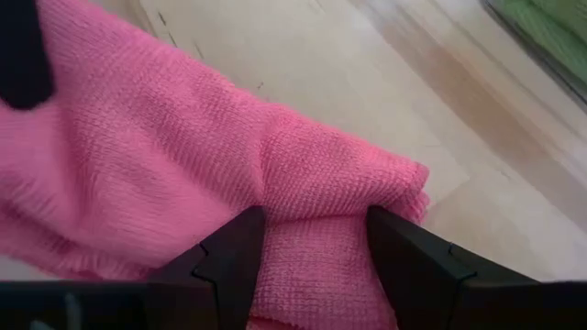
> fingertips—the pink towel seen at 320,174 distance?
18 millimeters
